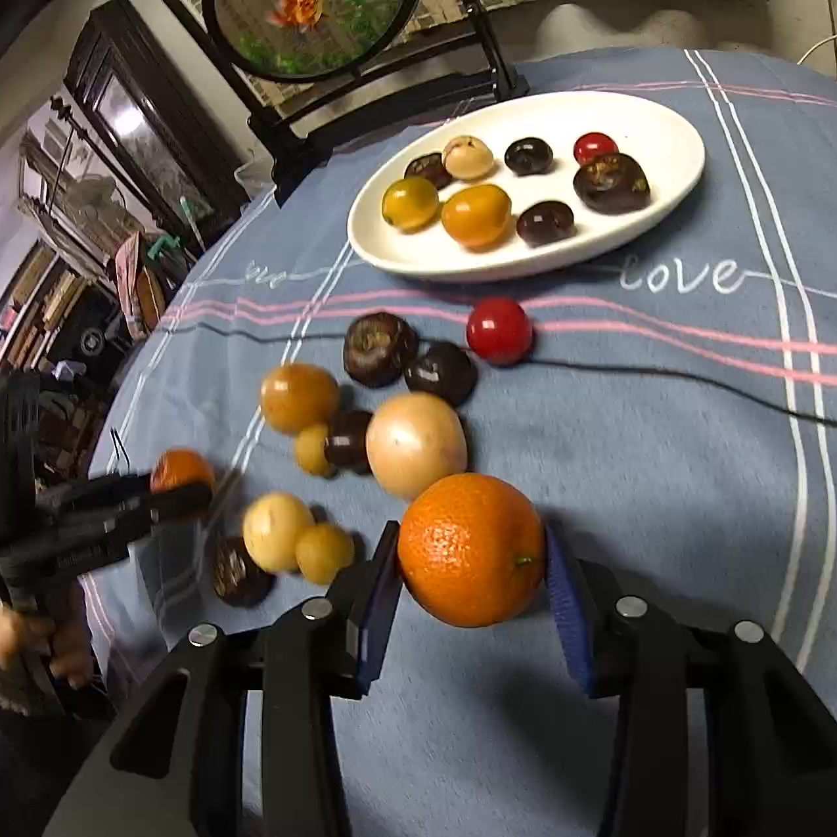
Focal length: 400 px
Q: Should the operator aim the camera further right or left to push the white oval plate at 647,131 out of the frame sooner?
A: Left
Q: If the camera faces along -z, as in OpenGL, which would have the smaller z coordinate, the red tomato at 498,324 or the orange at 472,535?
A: The red tomato
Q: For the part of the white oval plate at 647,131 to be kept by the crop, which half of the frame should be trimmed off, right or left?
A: Left
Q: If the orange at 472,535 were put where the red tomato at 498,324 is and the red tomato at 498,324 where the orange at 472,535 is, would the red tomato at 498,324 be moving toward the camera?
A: Yes
